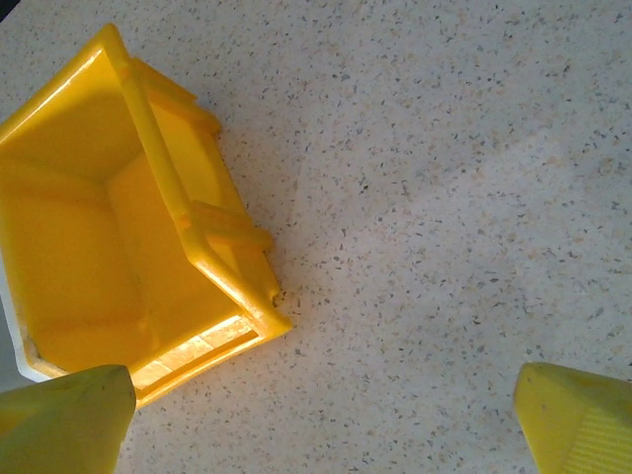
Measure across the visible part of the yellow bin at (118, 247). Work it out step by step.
Real size: about 18.1 cm
Edge pixels: (46, 85), (182, 382)
Size in the image = sqrt((182 - 46)^2 + (382 - 85)^2) = 327 px
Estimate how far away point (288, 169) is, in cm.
23.9
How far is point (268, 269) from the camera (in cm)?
23.1
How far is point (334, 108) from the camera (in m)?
0.23
